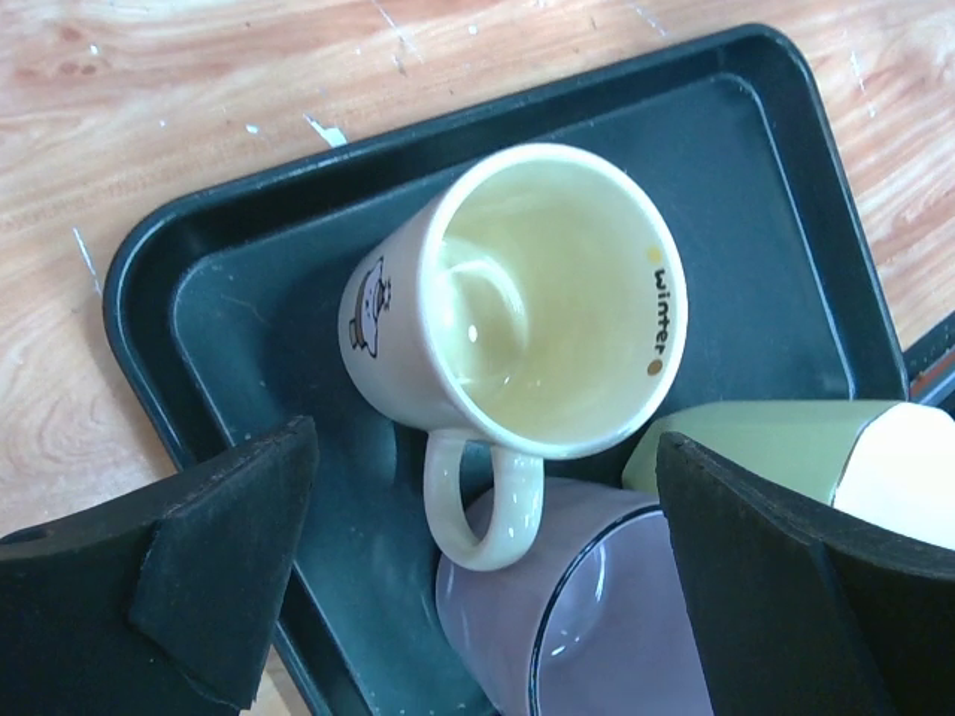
The tray @ (224, 287) lies to the gripper's left.
For the fingertips to be even with the tray @ (224, 287), the arm must advance 2.6 inches.
